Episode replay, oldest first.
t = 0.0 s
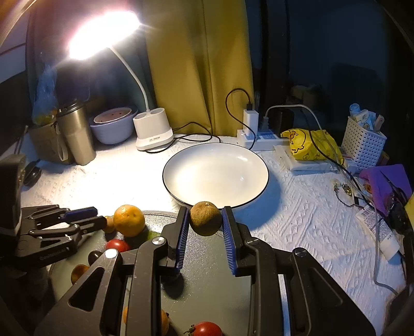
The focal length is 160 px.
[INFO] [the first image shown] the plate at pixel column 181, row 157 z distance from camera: 31.1 centimeters
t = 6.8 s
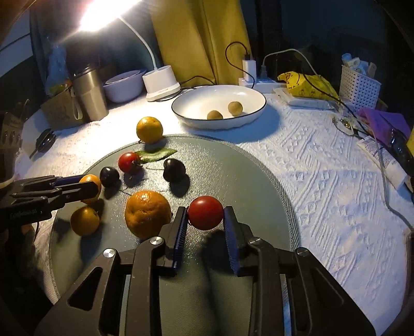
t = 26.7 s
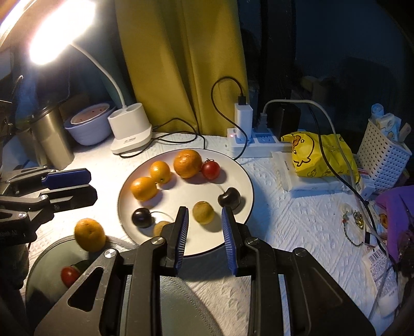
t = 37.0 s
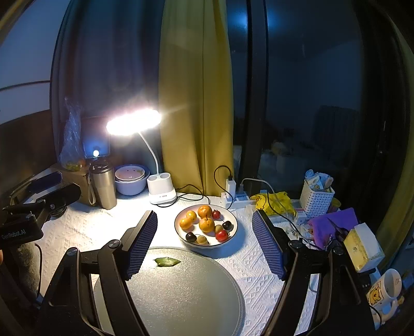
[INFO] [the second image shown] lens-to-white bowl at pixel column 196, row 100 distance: 32.8 centimeters
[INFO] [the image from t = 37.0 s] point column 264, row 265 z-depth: 31.9 centimeters
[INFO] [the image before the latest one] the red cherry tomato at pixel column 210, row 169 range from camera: 23.1 centimeters
